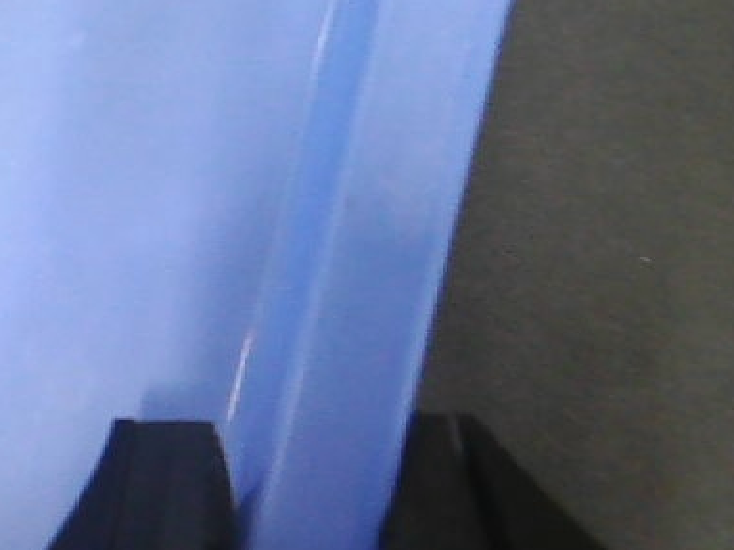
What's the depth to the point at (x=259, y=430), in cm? It's 11.5 cm away.
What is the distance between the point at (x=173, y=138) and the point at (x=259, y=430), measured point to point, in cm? It's about 5.6 cm.
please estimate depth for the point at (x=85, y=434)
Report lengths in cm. Roughly 14.9 cm from the viewpoint.
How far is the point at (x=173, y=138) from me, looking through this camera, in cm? Depth: 15.0 cm.
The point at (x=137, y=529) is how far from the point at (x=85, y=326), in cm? ~6.5 cm
